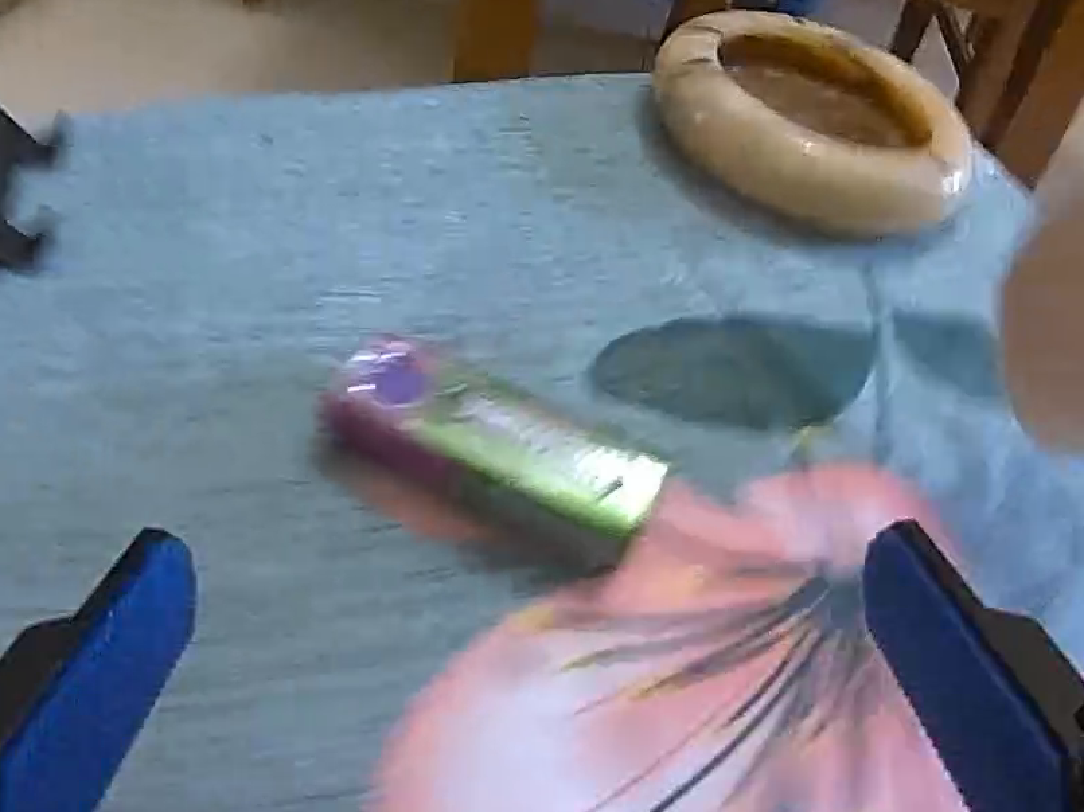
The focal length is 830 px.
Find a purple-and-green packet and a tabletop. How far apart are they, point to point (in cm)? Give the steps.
Purple-and-green packet: pixel (499, 453), depth ≈ 18.5 cm
Tabletop: pixel (210, 238), depth ≈ 23.9 cm
Difference across the image ≈ 10.5 cm
Depth difference = 23.9 - 18.5 = 5.4 cm
Straight-line distance = sqrt(difference across the image^2 + depth difference^2) = sqrt(10.5^2 + 5.4^2) = 11.8 cm
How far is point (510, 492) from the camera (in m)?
0.183
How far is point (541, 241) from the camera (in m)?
0.264
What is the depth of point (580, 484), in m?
0.181
